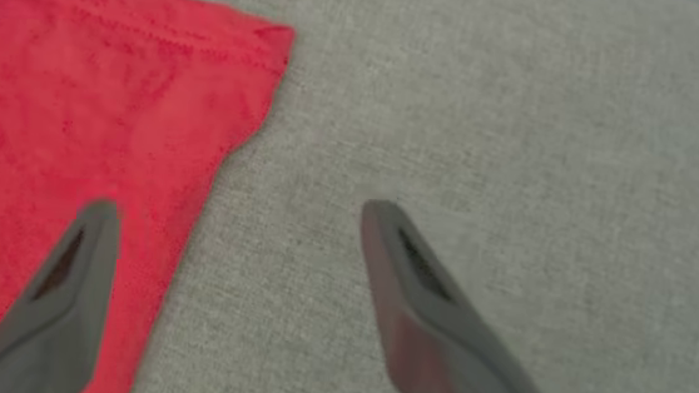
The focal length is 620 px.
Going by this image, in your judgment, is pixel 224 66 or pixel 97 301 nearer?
pixel 97 301

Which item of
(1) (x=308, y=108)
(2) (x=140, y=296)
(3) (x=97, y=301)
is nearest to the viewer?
(3) (x=97, y=301)

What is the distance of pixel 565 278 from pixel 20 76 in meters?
0.193

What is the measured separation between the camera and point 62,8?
0.194 m

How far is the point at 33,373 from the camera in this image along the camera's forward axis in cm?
6.8

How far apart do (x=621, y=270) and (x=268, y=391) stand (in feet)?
0.413

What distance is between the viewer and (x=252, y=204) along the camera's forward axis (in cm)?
19.7

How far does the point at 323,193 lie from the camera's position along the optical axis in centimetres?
20.3

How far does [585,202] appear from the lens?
0.226 m

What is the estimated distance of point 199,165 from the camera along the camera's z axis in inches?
7.66

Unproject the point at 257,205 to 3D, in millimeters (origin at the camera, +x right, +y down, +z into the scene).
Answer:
(-30, 3, 197)

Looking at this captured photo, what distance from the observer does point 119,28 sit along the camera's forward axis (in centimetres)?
19.7

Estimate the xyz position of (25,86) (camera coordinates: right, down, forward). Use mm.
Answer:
(-106, -36, 186)

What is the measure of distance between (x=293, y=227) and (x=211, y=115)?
4.6 centimetres

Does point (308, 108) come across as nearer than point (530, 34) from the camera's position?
Yes

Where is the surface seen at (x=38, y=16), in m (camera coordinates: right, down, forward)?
(-0.105, -0.061, 0.191)

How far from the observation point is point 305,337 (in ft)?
0.639

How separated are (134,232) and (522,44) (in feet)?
0.500

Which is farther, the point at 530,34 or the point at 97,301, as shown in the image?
the point at 530,34

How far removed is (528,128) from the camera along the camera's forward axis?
0.226 m

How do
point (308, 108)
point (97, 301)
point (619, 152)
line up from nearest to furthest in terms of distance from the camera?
point (97, 301), point (308, 108), point (619, 152)

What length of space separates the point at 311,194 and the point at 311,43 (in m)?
0.054

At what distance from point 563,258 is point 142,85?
0.152 m
